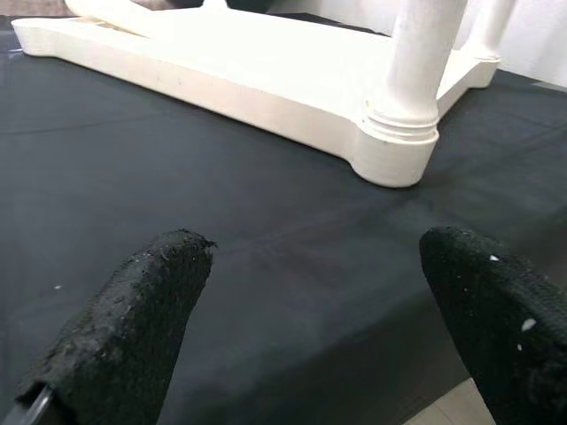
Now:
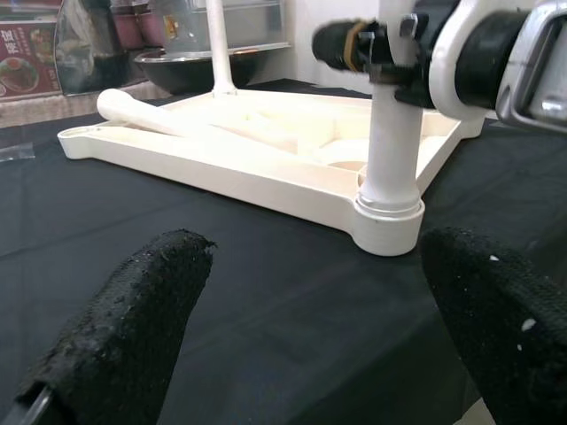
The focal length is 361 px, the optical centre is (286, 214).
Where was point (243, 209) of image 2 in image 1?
[230, 126]
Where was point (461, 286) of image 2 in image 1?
on the gripper
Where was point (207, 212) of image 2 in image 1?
[189, 124]
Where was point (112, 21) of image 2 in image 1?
out of view
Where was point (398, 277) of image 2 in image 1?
[402, 208]
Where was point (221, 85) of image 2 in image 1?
[211, 2]
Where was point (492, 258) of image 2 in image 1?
on the gripper
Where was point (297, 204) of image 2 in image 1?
[293, 123]
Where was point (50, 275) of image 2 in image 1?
out of view
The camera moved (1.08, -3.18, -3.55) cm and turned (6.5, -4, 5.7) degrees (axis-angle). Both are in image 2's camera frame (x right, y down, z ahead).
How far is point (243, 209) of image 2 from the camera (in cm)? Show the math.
Match in image 1: (230, 126)
Lens distortion: small
Without the rotation = (230, 126) rotated by (-6.5, 4, -5.7) degrees = (250, 173)
Shift in y = 173 − 209 = -36 px
Pixels from centre = 173 − 214 = -41 px
Depth = (focal length × move down − pixels from centre × move ahead) / shift = (361 × (-3.18) − (-41) × (-3.55)) / (-36) = (-1147.98 − 145.55) / (-36) = -1293.53 / (-36) = 35.9 cm
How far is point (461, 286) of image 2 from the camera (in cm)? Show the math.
Match in image 1: it moves with the camera, so can't triangulate
Depth by eye ≈ 8.1 cm
